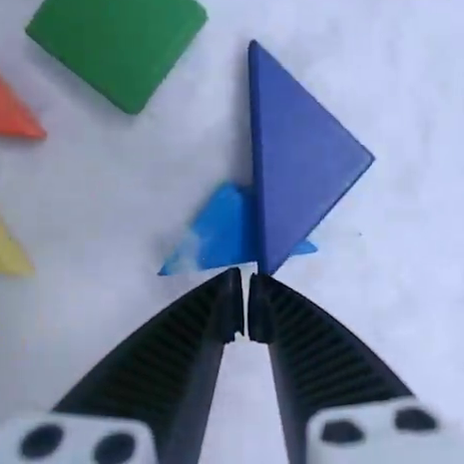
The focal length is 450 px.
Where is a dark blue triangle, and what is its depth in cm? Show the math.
Location: (310, 160)
Endpoints: (254, 158), (369, 151)
Size in the image = √((369 - 254)² + (158 - 151)²) = 115 px
True size ≈ 3.3 cm
Depth = focal length × true size / size in the image = 450 × 3.3 / 115 = 12.9 cm
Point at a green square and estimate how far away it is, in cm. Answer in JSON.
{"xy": [119, 35], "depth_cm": 12.2}
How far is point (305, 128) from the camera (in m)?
0.125
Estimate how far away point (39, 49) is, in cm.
13.2
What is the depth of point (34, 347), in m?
0.148
